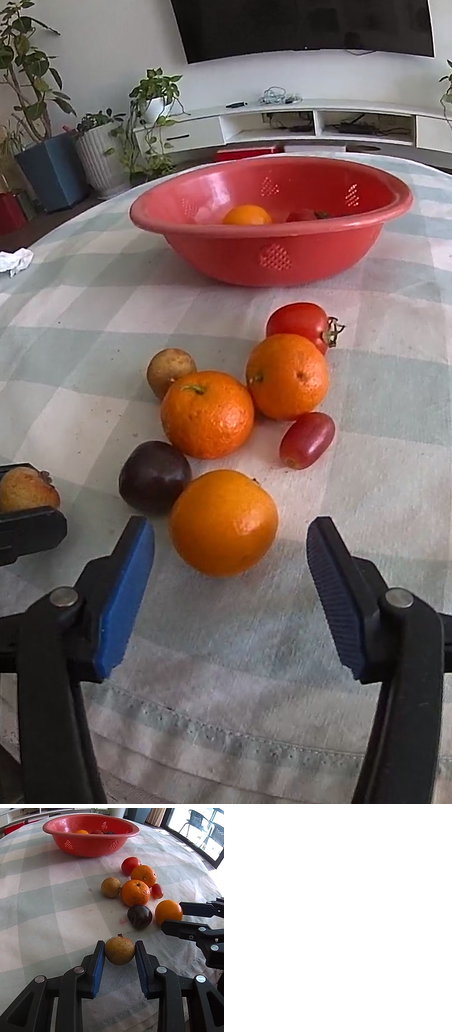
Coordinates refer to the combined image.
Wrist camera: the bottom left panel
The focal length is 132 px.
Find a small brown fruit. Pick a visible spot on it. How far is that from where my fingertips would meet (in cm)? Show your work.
Where the fingertips would meet: at (119, 945), depth ≈ 13.1 cm
Small brown fruit: at (120, 950), depth ≈ 10.4 cm
Forward = object depth − fingertip depth = 10.4 − 13.1 = -2.7 cm
Right of the fingertips ≈ 0.1 cm
Down from the fingertips ≈ -0.3 cm
Total distance = √(forward² + right² + down²) = √((-2.7)² + 0.1² + (-0.3)²) = 2.7 cm
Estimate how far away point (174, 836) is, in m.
2.013
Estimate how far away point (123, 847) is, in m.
0.277
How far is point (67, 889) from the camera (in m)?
0.175
